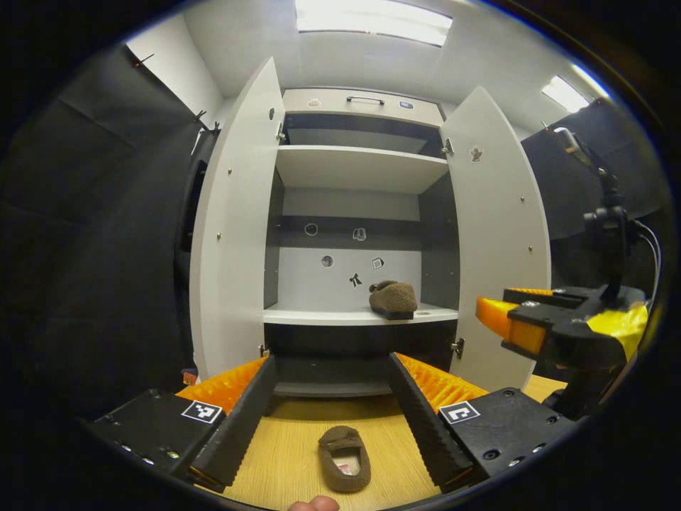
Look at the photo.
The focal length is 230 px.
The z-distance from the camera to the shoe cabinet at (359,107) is 54.0 centimetres.
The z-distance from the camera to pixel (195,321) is 18.2 centimetres.
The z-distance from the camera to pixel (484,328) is 35.7 centimetres.
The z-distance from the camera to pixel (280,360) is 55.4 centimetres.
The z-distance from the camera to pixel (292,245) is 74.4 centimetres.
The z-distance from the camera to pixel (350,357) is 61.4 centimetres.
